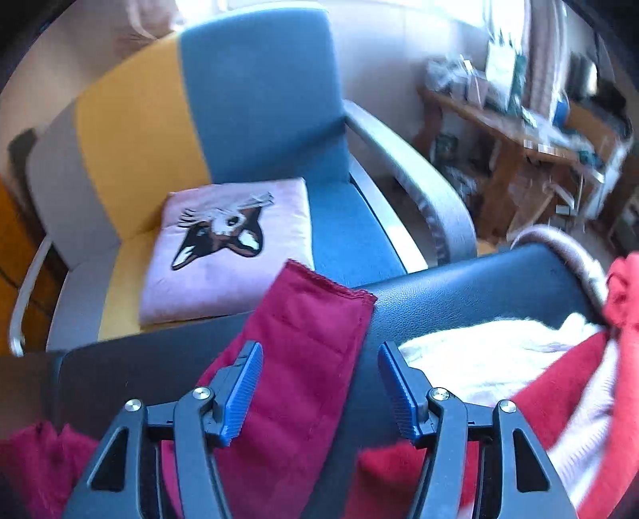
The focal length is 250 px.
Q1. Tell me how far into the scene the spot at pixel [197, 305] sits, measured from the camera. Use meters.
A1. about 0.407m

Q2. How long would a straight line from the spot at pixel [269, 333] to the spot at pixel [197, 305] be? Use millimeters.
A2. about 274mm

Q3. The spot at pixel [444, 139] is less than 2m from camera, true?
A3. yes

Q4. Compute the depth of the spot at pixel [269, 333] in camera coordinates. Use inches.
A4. about 7.9in

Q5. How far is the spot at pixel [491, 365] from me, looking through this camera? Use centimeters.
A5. about 13.5cm

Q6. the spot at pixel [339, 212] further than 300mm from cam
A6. yes

